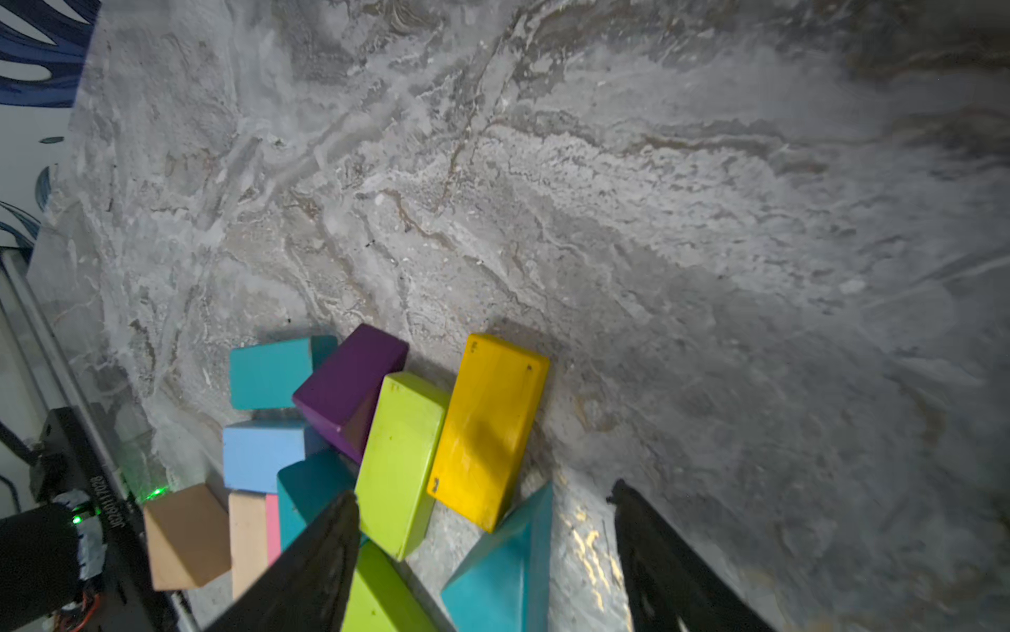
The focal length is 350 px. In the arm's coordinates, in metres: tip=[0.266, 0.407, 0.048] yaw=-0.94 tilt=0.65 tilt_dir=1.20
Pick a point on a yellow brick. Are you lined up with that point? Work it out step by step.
Yellow brick: pixel (492, 427)
Where the gripper would land if lowered vertically: (522, 474)
Gap right in the picture ≈ -0.009 m
Gap up in the picture ≈ 0.015 m
Picture right, in the arm's axes = (cos(yaw), sin(yaw)) = (cos(-0.94), sin(-0.94)) = (0.590, -0.808)
Picture up, in the arm's axes = (-sin(yaw), cos(yaw)) = (0.808, 0.590)
Move = gap right × picture right + gap up × picture up = -0.009 × (0.590, -0.808) + 0.015 × (0.808, 0.590) = (0.007, 0.016) m
New position = tip + move = (0.266, 0.407) + (0.007, 0.016) = (0.273, 0.423) m
Distance to move = √(0.007² + 0.016²) = 0.017 m
Lined up (within 0.02 m)? 0.017 < 0.02, so yes
